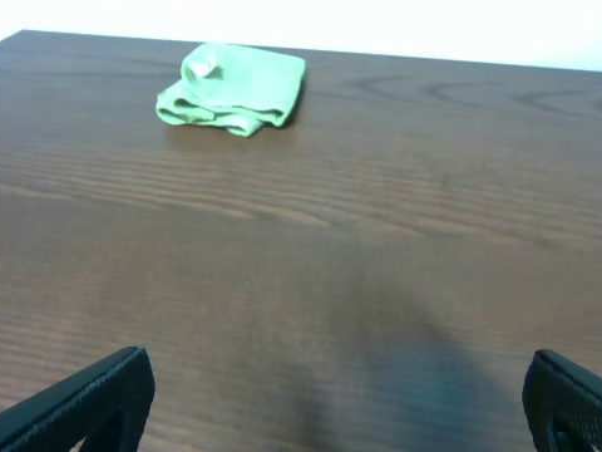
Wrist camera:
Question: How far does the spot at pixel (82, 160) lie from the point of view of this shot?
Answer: That's 39.7 centimetres.

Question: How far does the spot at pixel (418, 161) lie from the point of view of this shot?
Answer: That's 38.5 centimetres.

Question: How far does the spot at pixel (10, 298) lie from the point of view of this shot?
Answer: That's 28.5 centimetres.

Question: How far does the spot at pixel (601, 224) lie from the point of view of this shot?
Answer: That's 31.8 centimetres.

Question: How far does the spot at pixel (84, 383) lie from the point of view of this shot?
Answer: That's 7.7 centimetres.

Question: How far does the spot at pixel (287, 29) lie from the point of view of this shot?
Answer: That's 58.6 centimetres.

